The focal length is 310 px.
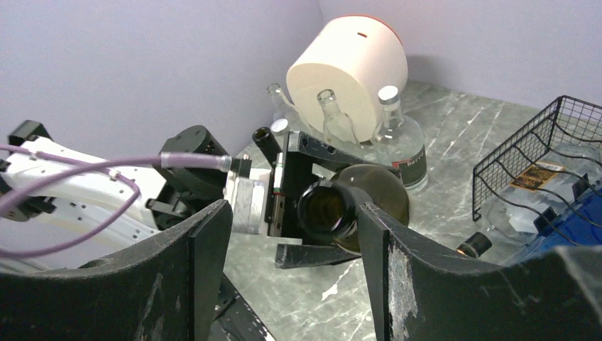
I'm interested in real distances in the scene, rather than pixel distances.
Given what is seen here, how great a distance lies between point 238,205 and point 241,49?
714mm

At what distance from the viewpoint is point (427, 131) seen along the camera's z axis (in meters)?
0.72

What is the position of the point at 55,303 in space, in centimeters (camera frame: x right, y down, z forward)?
(-4.0, 2.2, 4.9)

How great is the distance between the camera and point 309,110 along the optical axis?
2.481 feet

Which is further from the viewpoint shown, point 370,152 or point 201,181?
point 370,152

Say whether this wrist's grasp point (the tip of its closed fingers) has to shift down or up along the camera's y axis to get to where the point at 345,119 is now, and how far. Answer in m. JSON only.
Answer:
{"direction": "up", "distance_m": 0.106}

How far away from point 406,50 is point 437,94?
144 mm

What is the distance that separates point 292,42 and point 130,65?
458 millimetres

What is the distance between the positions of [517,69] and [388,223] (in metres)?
0.71

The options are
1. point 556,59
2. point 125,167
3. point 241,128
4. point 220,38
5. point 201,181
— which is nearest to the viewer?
point 201,181

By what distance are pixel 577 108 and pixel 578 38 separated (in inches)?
5.85

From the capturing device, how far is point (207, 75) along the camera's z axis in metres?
0.80

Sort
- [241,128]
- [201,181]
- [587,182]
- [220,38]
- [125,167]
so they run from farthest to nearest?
[241,128] → [220,38] → [587,182] → [125,167] → [201,181]

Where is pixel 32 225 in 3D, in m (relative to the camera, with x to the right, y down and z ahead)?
(-0.600, 0.123, 0.666)

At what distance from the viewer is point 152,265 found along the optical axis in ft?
0.25

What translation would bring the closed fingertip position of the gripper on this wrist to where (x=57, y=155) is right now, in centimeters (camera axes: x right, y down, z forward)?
(-29.1, -3.4, 21.5)

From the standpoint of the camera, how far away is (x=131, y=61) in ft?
2.23

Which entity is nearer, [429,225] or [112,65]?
[429,225]

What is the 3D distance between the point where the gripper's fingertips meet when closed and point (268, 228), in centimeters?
12.8

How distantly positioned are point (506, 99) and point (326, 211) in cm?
69.4

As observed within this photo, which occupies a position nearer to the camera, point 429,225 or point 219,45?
point 429,225

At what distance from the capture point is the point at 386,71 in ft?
2.12

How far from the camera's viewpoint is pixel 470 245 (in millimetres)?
465

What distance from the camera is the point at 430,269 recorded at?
6.4cm

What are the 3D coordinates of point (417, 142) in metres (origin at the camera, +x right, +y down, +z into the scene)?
(0.197, -0.047, 0.545)

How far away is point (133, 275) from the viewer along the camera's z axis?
0.220 feet

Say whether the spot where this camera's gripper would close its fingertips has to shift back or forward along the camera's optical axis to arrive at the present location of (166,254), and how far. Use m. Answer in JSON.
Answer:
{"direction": "back", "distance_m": 0.066}
